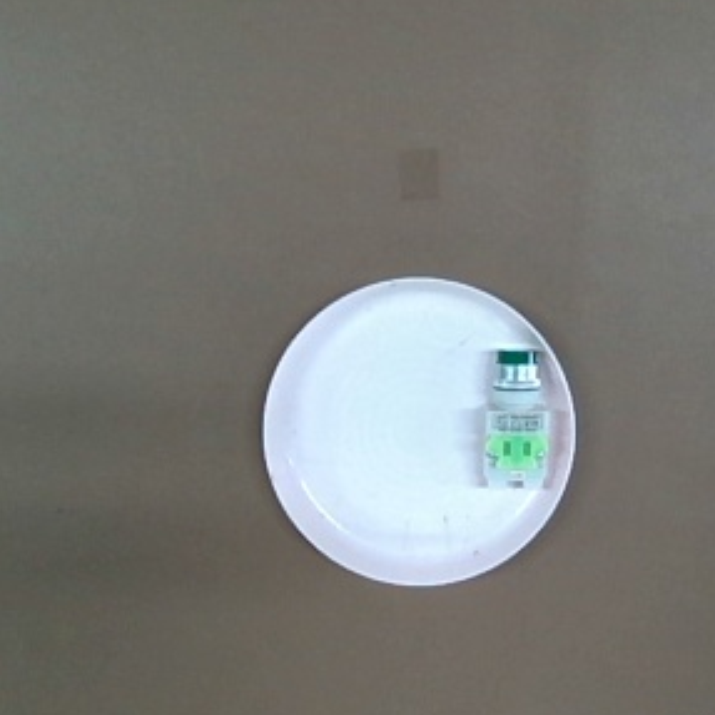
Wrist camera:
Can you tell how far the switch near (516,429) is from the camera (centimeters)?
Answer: 55.7 centimeters
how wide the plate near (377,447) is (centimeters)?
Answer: 18.6 centimeters
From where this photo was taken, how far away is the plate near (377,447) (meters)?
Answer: 0.586 meters
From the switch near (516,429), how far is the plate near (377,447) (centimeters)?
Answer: 8.8 centimeters
